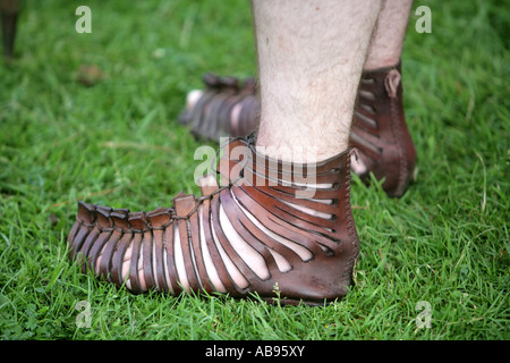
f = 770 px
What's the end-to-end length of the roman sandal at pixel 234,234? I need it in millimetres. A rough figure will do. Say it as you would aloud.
Two hundred eighty millimetres

